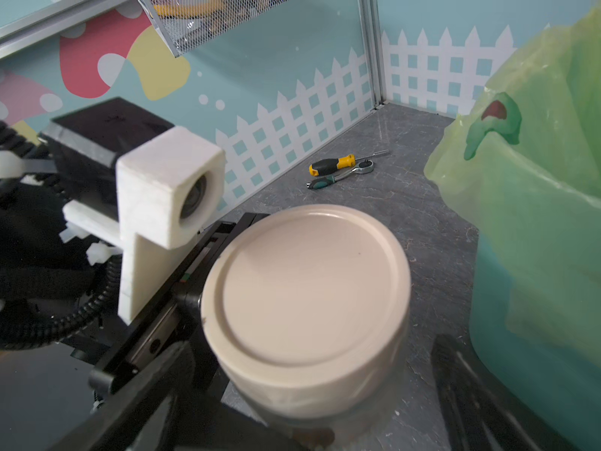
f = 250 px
Looking through the camera, the screwdriver near (x=325, y=166) is about 587 millimeters away.
The span of the beige lid near (x=305, y=296) from edge to edge is 70 millimeters.
Between the screwdriver near (x=325, y=166) and the beige lid near (x=305, y=296), the distance is 518 millimeters.
In terms of distance to the camera, between the beige lid near (x=305, y=296) and the green bag near (x=568, y=166) the larger belongs to the green bag.
